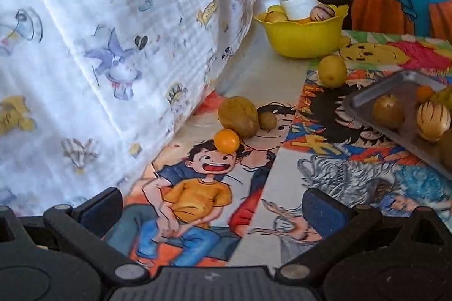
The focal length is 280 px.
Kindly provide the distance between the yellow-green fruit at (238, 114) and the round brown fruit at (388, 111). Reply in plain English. From the yellow-green fruit at (238, 114) to the round brown fruit at (388, 111) it is 20.6 centimeters.
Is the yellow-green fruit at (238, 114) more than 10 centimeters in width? no
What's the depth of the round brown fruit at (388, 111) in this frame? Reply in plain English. The image puts the round brown fruit at (388, 111) at a depth of 32.1 centimeters.
